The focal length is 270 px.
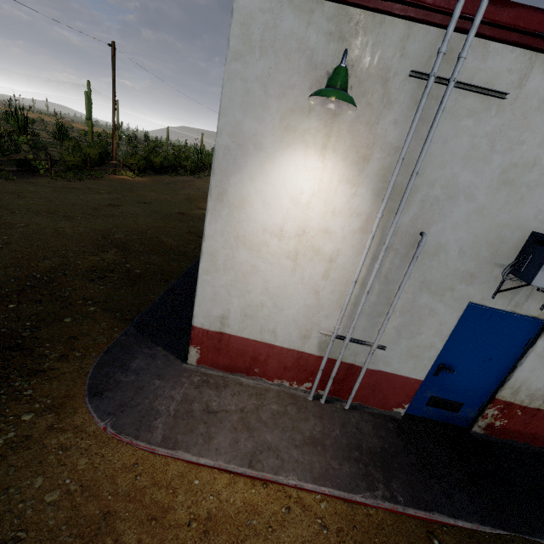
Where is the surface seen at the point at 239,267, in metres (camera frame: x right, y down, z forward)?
(-0.45, -0.06, 3.72)

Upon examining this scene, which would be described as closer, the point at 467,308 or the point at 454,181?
the point at 454,181

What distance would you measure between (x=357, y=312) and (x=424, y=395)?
2.03m

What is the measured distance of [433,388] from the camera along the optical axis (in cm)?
428

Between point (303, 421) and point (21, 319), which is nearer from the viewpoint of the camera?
point (303, 421)

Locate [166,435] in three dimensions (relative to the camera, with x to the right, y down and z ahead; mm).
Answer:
(-1299, 2008, 3338)

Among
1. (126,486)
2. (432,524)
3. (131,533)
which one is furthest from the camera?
(432,524)

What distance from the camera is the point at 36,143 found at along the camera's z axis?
24.1m

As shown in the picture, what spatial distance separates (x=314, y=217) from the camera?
11.1ft

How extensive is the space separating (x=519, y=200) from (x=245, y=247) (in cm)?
325

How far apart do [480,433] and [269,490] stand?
12.1 feet

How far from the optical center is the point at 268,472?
3.21 meters

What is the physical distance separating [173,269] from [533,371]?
7537 mm

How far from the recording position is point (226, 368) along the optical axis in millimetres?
4410

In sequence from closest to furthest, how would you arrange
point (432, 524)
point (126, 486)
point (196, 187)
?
1. point (126, 486)
2. point (432, 524)
3. point (196, 187)

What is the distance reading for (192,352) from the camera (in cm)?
434

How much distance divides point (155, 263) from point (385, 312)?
616 cm

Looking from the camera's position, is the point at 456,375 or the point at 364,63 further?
the point at 456,375

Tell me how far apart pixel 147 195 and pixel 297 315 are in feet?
44.8

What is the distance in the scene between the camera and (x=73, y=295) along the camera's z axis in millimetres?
5488

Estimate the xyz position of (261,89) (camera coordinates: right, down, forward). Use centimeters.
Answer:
(-11, -195, 291)

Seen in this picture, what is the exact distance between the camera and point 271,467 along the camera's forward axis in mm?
3268

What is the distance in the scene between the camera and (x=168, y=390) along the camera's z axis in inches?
154
